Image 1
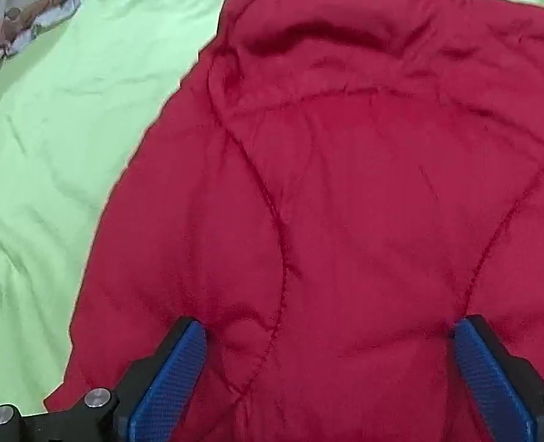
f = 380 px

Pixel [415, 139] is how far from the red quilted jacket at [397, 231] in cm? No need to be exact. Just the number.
5
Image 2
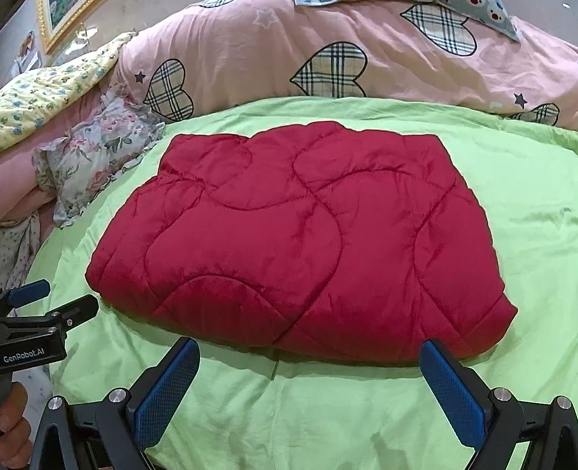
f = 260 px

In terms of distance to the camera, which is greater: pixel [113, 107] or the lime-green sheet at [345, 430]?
pixel [113, 107]
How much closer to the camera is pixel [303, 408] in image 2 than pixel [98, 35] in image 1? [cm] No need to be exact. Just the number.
18
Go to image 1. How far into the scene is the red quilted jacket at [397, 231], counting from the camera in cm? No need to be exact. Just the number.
13
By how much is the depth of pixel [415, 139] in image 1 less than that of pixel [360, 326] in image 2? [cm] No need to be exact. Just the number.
3
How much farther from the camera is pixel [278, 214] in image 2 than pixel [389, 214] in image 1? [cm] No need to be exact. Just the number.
12
